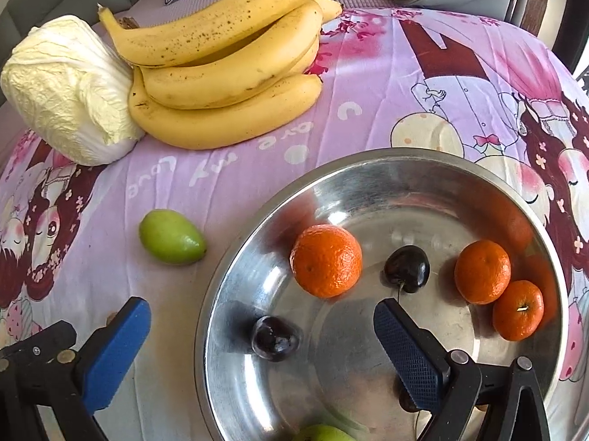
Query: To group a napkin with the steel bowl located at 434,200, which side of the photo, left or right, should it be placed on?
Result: right
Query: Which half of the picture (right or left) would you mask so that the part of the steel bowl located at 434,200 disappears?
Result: right
